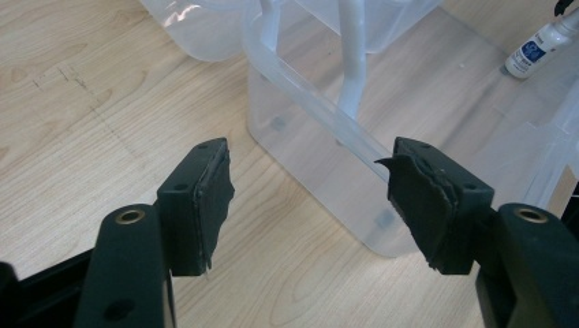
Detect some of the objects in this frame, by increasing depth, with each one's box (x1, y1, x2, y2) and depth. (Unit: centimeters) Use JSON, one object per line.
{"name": "clear plastic bin", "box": [142, 0, 579, 257], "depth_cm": 28.7}
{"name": "clear plastic container", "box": [141, 0, 249, 62], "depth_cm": 29.1}
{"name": "small white bottle", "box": [504, 8, 579, 79], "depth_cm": 29.2}

